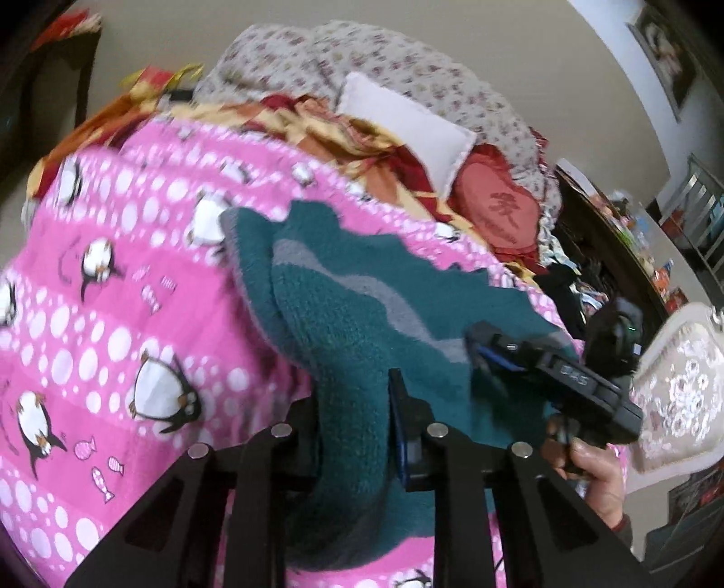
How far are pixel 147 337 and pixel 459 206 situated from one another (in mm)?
804

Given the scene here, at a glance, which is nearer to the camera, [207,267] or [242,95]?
[207,267]

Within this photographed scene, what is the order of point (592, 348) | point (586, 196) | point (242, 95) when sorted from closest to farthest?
point (592, 348) < point (242, 95) < point (586, 196)

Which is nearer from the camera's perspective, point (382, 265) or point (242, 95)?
point (382, 265)

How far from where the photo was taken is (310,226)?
198 millimetres

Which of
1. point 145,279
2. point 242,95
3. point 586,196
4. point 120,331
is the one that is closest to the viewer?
point 120,331

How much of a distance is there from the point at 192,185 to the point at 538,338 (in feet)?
1.245

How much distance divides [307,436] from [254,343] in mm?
122

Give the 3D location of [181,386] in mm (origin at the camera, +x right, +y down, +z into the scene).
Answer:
(-115, 53, 147)

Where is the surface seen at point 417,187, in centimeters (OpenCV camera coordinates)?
(13.2, -26.5, 58.5)

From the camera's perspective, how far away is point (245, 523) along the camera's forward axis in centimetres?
4.2

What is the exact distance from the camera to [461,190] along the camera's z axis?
72.9 centimetres

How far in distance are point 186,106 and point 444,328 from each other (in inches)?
22.06

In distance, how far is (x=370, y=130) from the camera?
536 mm

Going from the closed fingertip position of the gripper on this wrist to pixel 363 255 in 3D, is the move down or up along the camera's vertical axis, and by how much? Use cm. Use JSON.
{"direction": "up", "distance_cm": 7.4}

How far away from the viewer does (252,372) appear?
6.88 inches

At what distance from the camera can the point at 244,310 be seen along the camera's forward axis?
19.2 centimetres

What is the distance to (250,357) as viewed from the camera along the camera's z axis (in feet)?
0.587

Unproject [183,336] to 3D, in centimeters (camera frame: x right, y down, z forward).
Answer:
(-12.2, 2.3, 16.3)

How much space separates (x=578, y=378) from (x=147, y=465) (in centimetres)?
28.2

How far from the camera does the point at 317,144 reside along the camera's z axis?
1.654 feet

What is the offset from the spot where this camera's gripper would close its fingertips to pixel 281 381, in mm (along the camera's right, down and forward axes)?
(-53, 18, 50)

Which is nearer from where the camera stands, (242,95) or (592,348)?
(592,348)

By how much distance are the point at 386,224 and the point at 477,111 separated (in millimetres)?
614

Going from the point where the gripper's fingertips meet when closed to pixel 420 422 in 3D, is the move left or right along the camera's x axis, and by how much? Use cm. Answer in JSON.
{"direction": "right", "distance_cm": 2.0}

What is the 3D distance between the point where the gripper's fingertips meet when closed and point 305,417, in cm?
4.8

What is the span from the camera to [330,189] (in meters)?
0.377
